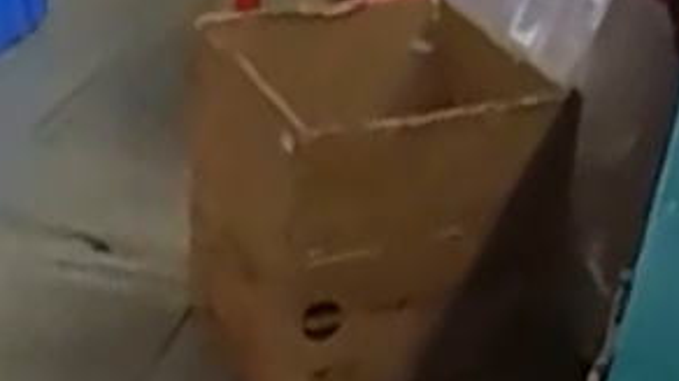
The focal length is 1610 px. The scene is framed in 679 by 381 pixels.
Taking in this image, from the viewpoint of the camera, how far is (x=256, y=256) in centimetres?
157.4

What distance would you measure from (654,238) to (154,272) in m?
1.291

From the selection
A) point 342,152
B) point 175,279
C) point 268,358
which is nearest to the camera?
point 342,152

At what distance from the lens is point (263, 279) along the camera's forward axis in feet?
5.099

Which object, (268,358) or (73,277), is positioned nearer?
(268,358)

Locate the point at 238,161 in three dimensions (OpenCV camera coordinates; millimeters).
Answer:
(-100, -29, 1591)

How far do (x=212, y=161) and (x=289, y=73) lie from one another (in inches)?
6.53

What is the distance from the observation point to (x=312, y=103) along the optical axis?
4.851 feet

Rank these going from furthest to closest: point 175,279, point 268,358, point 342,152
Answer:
point 175,279
point 268,358
point 342,152

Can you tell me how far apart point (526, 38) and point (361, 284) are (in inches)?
12.17

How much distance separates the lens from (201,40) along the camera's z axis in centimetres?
164.9

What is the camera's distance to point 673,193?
589 mm

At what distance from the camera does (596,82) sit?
1.837m

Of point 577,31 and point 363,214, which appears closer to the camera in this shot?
point 363,214

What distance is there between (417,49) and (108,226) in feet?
1.556

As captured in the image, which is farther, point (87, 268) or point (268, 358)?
point (87, 268)

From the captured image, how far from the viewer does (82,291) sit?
74.56 inches

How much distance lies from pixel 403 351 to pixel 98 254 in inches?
18.47

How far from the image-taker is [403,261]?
5.289 feet

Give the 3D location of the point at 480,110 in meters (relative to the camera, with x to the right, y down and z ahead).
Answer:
(0.130, -0.074, 1.501)

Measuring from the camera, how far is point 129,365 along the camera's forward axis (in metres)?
1.806

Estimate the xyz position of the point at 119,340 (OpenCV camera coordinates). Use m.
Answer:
(-0.251, 0.172, 1.833)

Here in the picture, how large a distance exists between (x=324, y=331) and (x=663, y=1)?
50.7cm
